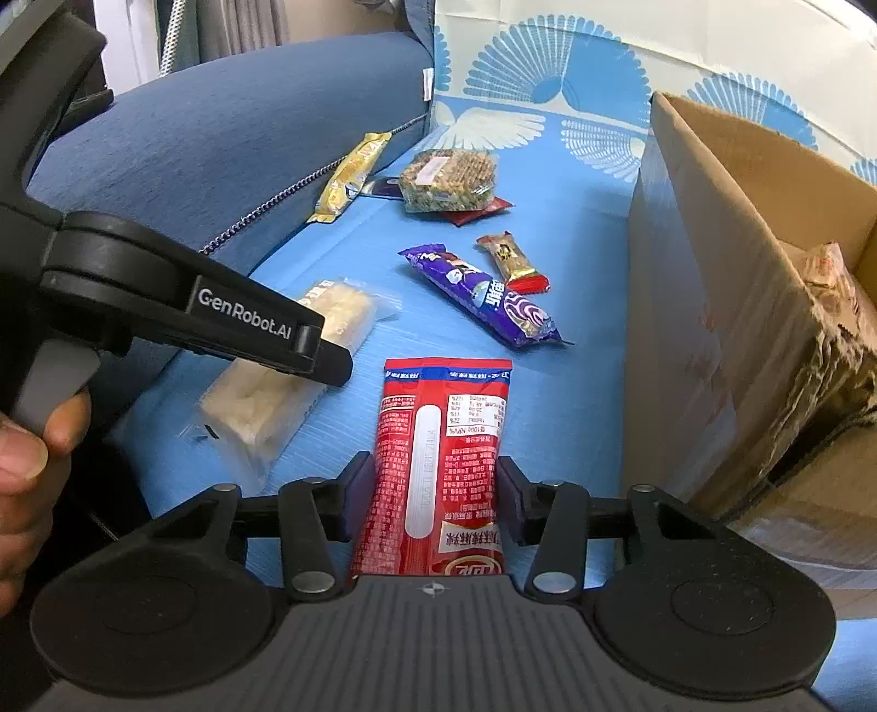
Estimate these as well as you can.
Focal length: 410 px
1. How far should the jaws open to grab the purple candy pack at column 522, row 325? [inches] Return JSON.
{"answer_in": 0.9}
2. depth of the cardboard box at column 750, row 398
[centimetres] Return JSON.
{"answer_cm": 6.7}
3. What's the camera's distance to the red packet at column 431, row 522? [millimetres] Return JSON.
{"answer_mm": 132}
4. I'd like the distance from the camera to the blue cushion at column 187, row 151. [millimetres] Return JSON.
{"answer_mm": 211}
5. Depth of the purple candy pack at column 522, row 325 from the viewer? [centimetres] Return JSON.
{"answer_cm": 21.7}
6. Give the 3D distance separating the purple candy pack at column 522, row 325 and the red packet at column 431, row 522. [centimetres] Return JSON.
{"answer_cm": 12.3}
